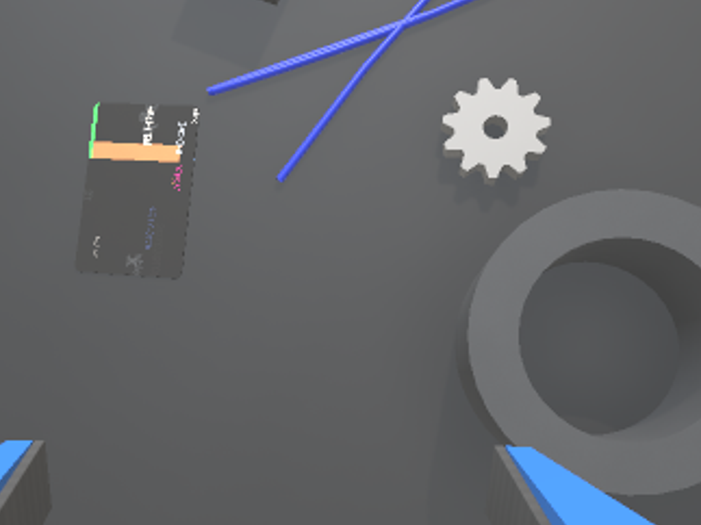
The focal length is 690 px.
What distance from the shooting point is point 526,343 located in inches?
12.19

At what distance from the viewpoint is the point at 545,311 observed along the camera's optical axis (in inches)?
12.28

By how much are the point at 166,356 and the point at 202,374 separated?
20 millimetres

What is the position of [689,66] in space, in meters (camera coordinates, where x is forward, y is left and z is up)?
(0.330, -0.151, 0.087)

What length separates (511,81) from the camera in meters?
0.323

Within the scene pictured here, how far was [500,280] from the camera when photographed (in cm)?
26.7

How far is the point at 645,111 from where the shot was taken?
12.89 inches

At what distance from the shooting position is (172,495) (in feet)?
0.996

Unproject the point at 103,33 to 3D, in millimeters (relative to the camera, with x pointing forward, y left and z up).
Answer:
(349, 126, 116)

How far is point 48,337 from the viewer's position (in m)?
0.320

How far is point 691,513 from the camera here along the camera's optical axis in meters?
0.293
